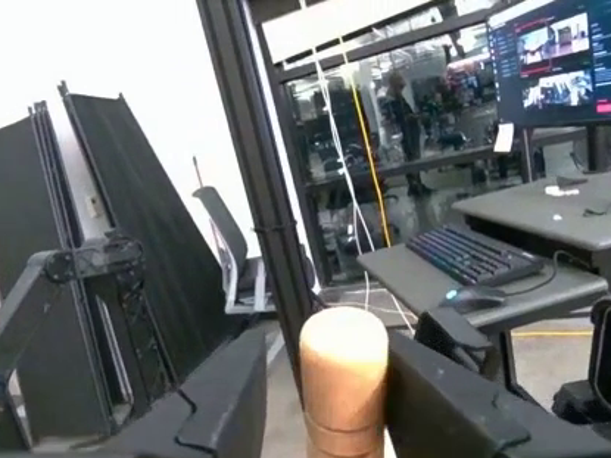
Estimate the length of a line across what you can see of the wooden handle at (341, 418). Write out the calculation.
True span ≈ 1.6 cm
Edges: (305, 418), (383, 418)
Span in the image = 383 - 305 = 78 px
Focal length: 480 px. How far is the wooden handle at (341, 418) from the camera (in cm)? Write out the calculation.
Distance = focal length * true span / span in the image = 480 * 1.6 / 78 = 9.8 cm
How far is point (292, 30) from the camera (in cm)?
356.2
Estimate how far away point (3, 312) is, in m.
0.519
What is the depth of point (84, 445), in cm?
268.2
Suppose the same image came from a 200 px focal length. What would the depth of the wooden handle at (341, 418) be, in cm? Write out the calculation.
Distance = focal length * true span / span in the image = 200 * 1.6 / 78 = 4.1 cm
